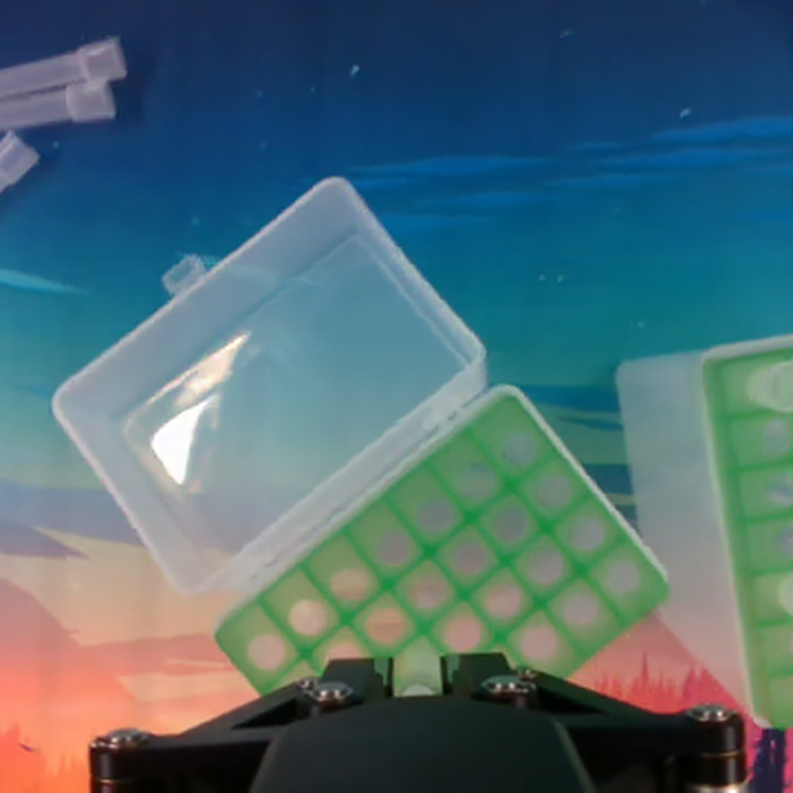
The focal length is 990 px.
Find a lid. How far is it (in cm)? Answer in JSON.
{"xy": [302, 364], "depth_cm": 43.9}
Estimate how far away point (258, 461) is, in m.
0.440
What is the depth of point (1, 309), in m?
0.430
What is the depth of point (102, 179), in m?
0.429
